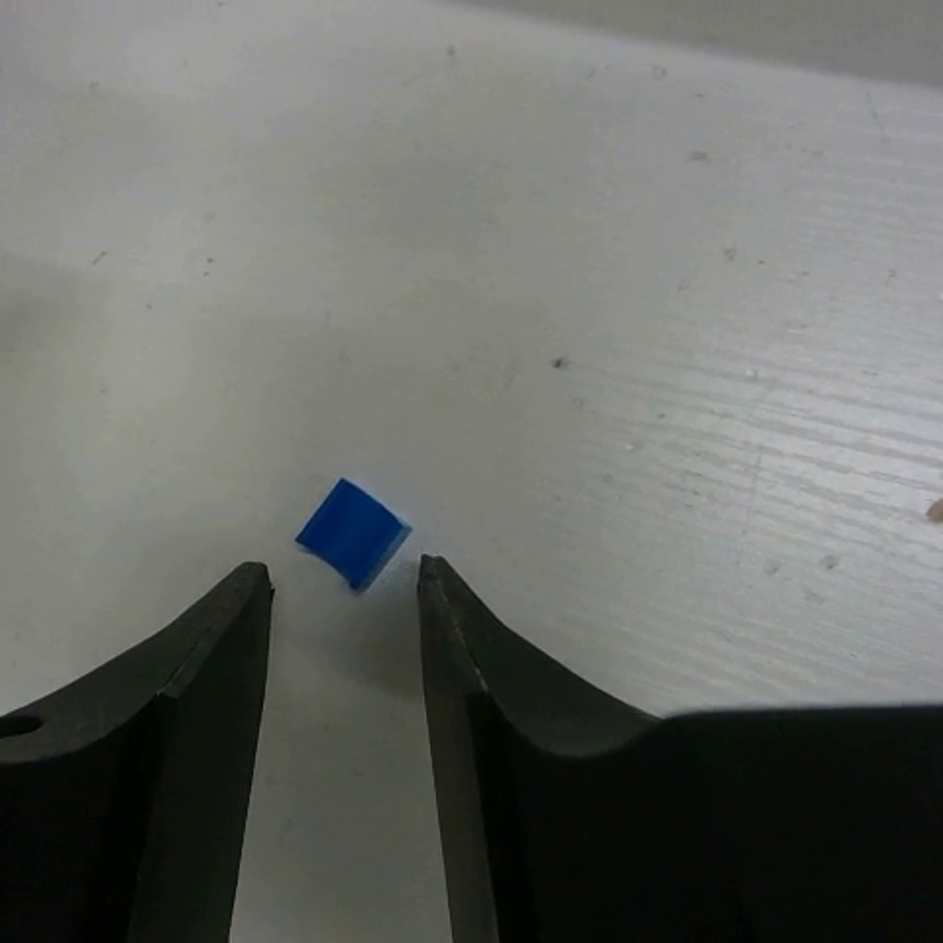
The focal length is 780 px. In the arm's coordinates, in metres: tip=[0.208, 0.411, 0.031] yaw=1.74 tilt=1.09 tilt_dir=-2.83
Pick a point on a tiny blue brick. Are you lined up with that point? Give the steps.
Tiny blue brick: at (352, 531)
Where the gripper would land if lowered straight down: (353, 579)
Gap right in the image ~ 0.000 m
Gap up in the image ~ 0.009 m
Image right, in the arm's axes = (cos(yaw), sin(yaw)) = (cos(1.74), sin(1.74)) = (-0.168, 0.986)
Image up, in the arm's axes = (-sin(yaw), cos(yaw)) = (-0.986, -0.168)
Move = gap right * image right + gap up * image up = 0.000 * (-0.168, 0.986) + 0.009 * (-0.986, -0.168) = (-0.009, -0.002) m
New position = tip + move = (0.208, 0.411) + (-0.009, -0.002) = (0.199, 0.409) m
Distance to move = sqrt((-0.009)**2 + (-0.002)**2) = 0.009 m
Lined up (within 0.02 m)? 0.009 < 0.02, so yes
